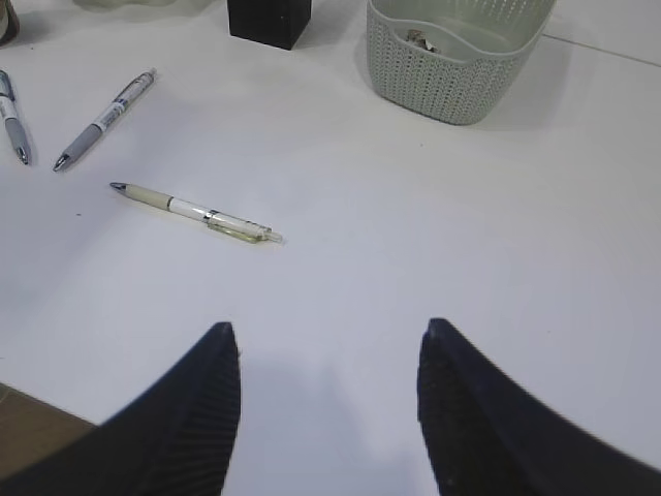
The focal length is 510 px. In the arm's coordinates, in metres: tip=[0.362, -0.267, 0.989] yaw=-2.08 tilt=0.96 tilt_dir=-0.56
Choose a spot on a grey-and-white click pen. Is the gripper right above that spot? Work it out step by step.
Grey-and-white click pen: at (249, 231)
Going straight down, the gripper lands at: (296, 453)
Error right in the image ≈ -0.040 m
Error up in the image ≈ 0.160 m
Image right, in the arm's axes = (cos(yaw), sin(yaw)) = (cos(-2.08), sin(-2.08)) = (-0.487, -0.873)
Image up, in the arm's axes = (-sin(yaw), cos(yaw)) = (0.873, -0.487)
Move = error right · image right + error up · image up = -0.040 · (-0.487, -0.873) + 0.160 · (0.873, -0.487) = (0.159, -0.043) m
Target = tip + move = (0.362, -0.267) + (0.159, -0.043) = (0.521, -0.310) m
Length of the move = √(0.159² + (-0.043)²) = 0.165 m
Lined up (within 0.02 m)? 0.165 ≥ 0.02, so no
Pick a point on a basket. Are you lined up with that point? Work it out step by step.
Basket: at (444, 57)
Going straight down, the gripper lands at: (296, 453)
Error right in the image ≈ 0.118 m
Error up in the image ≈ 0.303 m
Image right, in the arm's axes = (cos(yaw), sin(yaw)) = (cos(-2.08), sin(-2.08)) = (-0.487, -0.873)
Image up, in the arm's axes = (-sin(yaw), cos(yaw)) = (0.873, -0.487)
Move = error right · image right + error up · image up = 0.118 · (-0.487, -0.873) + 0.303 · (0.873, -0.487) = (0.207, -0.251) m
Target = tip + move = (0.362, -0.267) + (0.207, -0.251) = (0.569, -0.518) m
Length of the move = √(0.207² + (-0.251)²) = 0.325 m
Lined up (within 0.02 m)? 0.325 ≥ 0.02, so no
